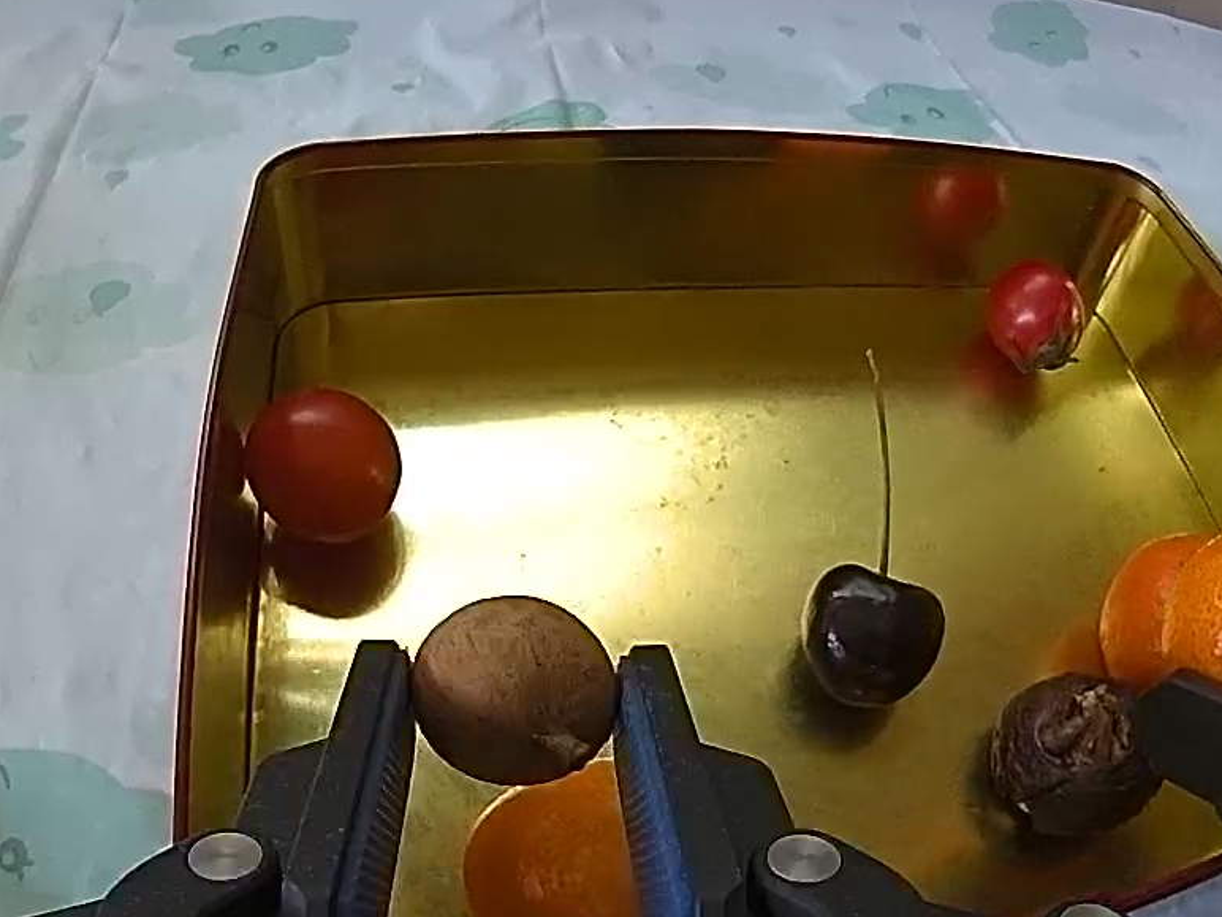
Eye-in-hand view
Which is nearest the camera out of the dark cherry at <868, 629> and the small brown fruit at <516, 686>? -> the small brown fruit
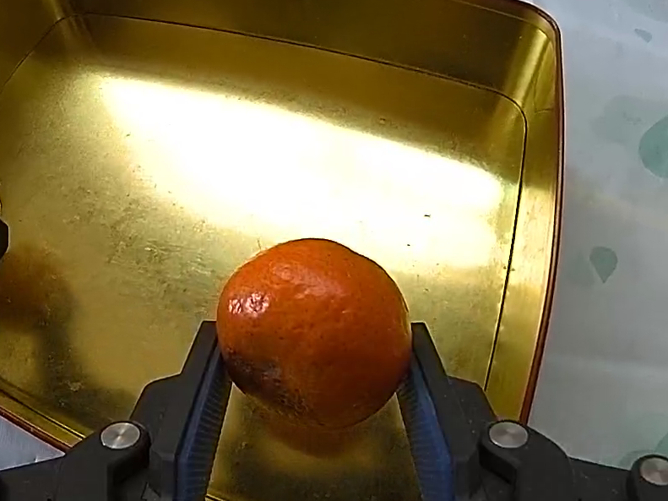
Which is nearest the camera out of the shallow gold tin tray and the tangerine at <312, 318>? -> the tangerine
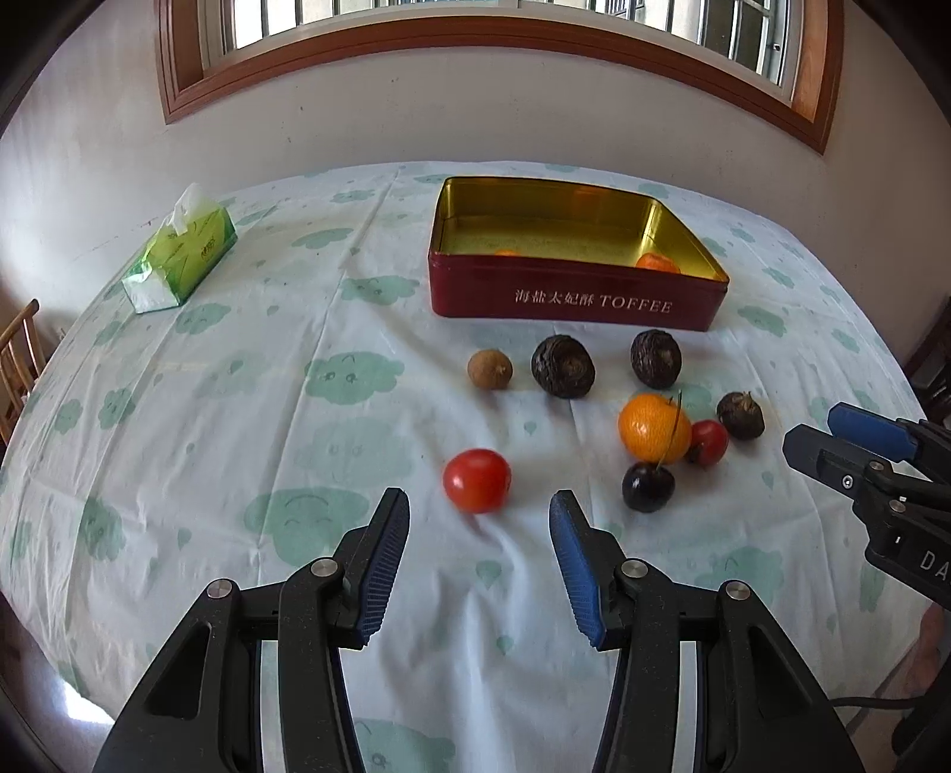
Which is nearest the camera out of the green tissue pack and the small red fruit at <708, 439>? -> the small red fruit
